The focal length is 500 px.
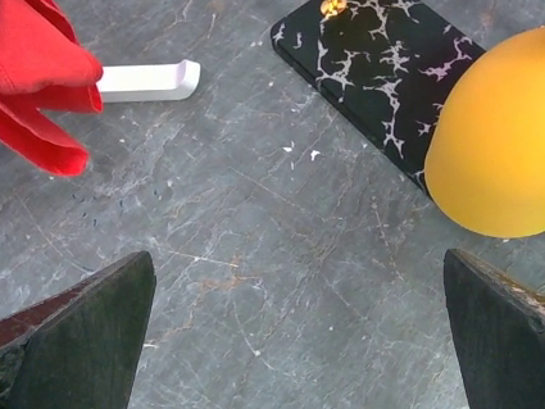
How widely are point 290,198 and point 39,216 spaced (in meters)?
0.227

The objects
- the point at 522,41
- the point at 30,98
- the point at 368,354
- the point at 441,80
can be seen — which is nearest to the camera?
the point at 522,41

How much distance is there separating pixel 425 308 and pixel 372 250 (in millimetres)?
62

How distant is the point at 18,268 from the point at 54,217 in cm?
5.2

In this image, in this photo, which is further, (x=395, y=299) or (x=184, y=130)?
(x=184, y=130)

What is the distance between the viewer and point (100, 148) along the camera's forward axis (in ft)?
1.584

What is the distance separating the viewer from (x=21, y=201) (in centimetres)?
47.0

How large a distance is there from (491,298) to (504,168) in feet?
0.415

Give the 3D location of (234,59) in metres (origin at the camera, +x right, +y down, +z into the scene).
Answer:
(-0.038, -0.146, 0.504)

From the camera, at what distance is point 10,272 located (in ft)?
1.458

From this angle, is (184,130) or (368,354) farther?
(184,130)

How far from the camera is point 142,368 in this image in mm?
398

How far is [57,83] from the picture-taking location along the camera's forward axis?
31.5 centimetres

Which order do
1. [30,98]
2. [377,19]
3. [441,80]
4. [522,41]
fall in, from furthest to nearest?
[377,19] > [441,80] > [30,98] > [522,41]

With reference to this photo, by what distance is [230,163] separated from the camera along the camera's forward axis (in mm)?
459

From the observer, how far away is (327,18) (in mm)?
487

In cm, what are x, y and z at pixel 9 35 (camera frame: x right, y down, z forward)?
(-14.4, -9.3, 28.1)

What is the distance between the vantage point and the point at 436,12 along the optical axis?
0.498 metres

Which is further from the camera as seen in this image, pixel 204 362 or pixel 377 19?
pixel 377 19

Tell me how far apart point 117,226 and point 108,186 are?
0.135 ft

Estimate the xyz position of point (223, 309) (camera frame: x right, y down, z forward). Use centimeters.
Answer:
(-3.9, 8.5, 40.8)

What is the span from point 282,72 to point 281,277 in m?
0.206

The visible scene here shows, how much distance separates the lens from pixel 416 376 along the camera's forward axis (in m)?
0.370
